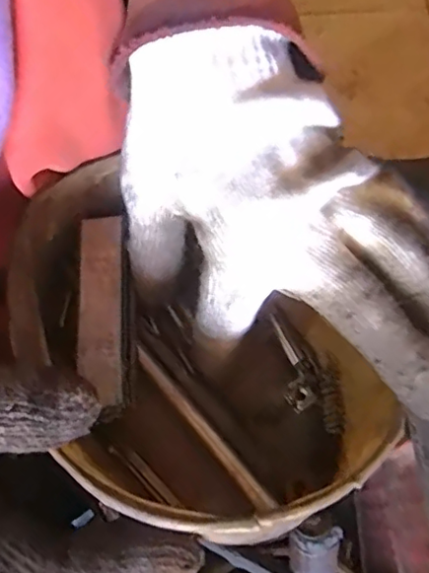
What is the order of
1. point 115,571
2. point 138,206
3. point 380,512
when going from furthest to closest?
point 380,512 > point 138,206 > point 115,571

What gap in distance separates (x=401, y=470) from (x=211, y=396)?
0.901 feet

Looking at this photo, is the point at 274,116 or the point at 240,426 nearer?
the point at 274,116

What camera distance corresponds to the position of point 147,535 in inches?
9.11

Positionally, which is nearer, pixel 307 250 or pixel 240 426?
pixel 307 250

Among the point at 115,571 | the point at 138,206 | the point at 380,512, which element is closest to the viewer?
the point at 115,571

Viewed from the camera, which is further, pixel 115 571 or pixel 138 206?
pixel 138 206

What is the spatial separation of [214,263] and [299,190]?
0.045m

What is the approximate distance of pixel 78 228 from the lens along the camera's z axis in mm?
304

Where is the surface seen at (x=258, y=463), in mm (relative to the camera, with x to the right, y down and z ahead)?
(20, 79, 258)

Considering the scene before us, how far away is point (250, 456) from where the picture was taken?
0.851ft

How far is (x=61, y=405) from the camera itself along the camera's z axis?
0.215 m

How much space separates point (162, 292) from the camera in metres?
0.304

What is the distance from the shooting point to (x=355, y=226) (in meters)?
0.244

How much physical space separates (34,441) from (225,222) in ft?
0.354

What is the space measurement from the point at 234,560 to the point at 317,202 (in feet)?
0.752

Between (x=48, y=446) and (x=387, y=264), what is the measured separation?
0.151 m

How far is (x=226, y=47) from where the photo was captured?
0.229 m

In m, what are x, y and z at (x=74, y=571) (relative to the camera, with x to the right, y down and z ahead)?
(-0.053, 0.108, 0.218)

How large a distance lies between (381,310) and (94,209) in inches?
6.20

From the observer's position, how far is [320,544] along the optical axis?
14.09 inches

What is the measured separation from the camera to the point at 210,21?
216 mm

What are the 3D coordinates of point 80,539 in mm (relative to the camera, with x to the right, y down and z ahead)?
(-52, 99, 226)
